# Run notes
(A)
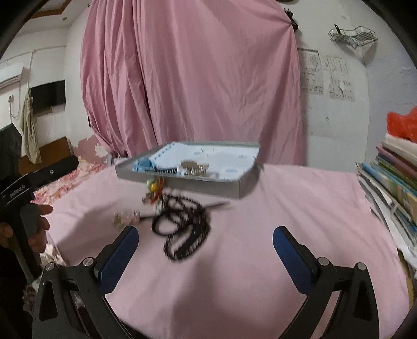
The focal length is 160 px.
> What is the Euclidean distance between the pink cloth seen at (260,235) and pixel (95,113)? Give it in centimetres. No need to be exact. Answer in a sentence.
The actual distance between the pink cloth seen at (260,235) and pixel (95,113) is close to 161 cm.
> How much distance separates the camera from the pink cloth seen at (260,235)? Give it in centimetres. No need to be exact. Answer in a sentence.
From the look of it, the pink cloth seen at (260,235) is 18 cm from the camera.
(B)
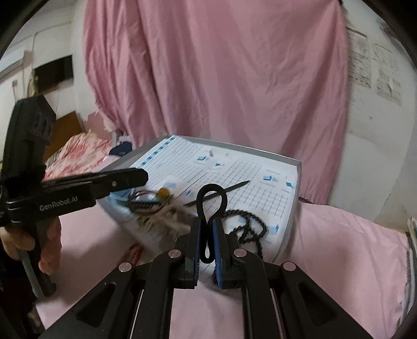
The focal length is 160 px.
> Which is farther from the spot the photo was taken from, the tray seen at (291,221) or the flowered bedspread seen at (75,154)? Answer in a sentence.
Out of the tray seen at (291,221) and the flowered bedspread seen at (75,154), the one further from the camera is the flowered bedspread.
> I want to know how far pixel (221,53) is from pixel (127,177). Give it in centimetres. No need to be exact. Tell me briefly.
distance from pixel (221,53) to pixel (127,177) is roughly 71 cm
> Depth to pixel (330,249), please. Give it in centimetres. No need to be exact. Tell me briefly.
Measured from the camera, pixel (330,249) is 14 cm away.
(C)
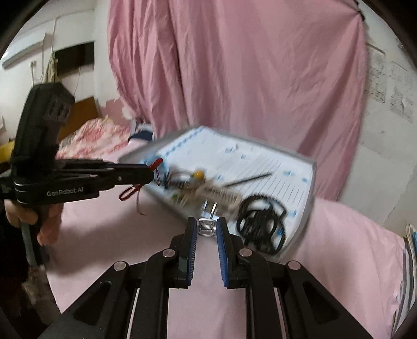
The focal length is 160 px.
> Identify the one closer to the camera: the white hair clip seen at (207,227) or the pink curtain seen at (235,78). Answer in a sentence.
Of the white hair clip seen at (207,227) and the pink curtain seen at (235,78), nearest the camera position is the white hair clip.
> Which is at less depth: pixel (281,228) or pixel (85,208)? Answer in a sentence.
Comparing how far pixel (281,228) and pixel (85,208) are from the camera, the nearer is pixel (281,228).
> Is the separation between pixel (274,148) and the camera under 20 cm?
No.
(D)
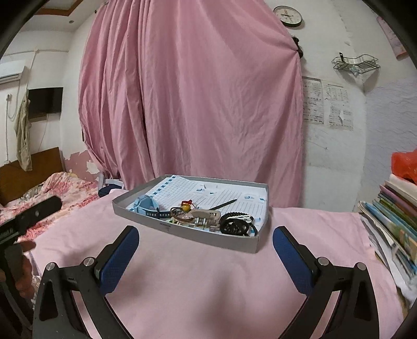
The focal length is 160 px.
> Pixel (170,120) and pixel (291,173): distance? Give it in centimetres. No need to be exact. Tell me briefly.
The distance from pixel (170,120) to pixel (291,173) is 77 cm.
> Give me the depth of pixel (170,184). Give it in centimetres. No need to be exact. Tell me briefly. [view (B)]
In camera coordinates, pixel (170,184) has a depth of 28 cm.
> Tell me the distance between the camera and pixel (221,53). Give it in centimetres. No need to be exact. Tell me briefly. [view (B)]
The distance between the lens and pixel (221,53) is 54 cm.
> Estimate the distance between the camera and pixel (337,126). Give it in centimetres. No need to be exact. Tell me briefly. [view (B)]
Measured from the camera, pixel (337,126) is 46 cm away.
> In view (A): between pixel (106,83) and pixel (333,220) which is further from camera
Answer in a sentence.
Depth comparison of pixel (106,83) and pixel (333,220): the farther is pixel (106,83).
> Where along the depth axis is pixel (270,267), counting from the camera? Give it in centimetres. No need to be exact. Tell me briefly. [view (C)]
The camera is separated from pixel (270,267) by 7 cm.
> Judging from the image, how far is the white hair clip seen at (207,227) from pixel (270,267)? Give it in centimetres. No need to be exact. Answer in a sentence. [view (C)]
The real-world distance between the white hair clip seen at (207,227) and pixel (270,267) is approximately 6 cm.
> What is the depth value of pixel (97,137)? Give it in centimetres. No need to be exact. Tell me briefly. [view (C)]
Pixel (97,137) lies at roughly 140 cm from the camera.
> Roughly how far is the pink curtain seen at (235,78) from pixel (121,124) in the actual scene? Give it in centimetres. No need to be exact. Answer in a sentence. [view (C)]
The pink curtain seen at (235,78) and pixel (121,124) are 158 cm apart.
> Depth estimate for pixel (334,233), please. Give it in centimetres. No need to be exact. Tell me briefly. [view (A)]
The camera is separated from pixel (334,233) by 15 cm.
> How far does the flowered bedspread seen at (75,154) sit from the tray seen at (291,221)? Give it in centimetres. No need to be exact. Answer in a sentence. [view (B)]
The distance of the tray seen at (291,221) from the flowered bedspread seen at (75,154) is about 195 cm.
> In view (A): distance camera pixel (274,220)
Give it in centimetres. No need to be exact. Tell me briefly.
Pixel (274,220) sits 20 cm from the camera.
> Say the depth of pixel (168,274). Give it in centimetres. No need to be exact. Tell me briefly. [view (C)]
Looking through the camera, pixel (168,274) is about 6 cm away.
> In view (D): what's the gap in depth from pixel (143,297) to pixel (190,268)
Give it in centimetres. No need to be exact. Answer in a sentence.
The difference in camera distance, pixel (190,268) minus pixel (143,297), is 6 cm.
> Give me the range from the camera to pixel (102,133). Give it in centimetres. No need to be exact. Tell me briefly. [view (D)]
The camera is separated from pixel (102,133) by 106 cm.
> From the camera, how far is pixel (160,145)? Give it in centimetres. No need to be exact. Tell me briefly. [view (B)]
The scene depth at pixel (160,145) is 38 cm.
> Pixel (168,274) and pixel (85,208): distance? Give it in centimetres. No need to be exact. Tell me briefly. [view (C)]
The distance from pixel (168,274) to pixel (85,208) is 27 cm.
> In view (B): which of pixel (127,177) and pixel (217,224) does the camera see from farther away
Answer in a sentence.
Of pixel (127,177) and pixel (217,224), the more remote from the camera is pixel (127,177).
